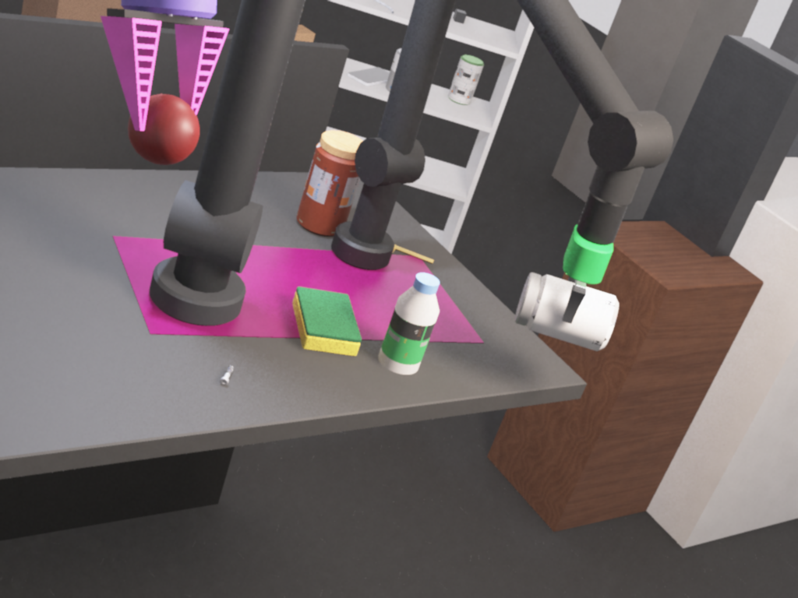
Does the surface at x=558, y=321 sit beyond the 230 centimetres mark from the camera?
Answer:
no
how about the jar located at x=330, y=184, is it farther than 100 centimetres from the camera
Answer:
yes
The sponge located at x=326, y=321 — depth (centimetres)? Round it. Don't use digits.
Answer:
one hundred forty-seven centimetres
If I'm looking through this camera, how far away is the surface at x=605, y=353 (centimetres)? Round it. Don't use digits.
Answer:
two hundred sixty-one centimetres
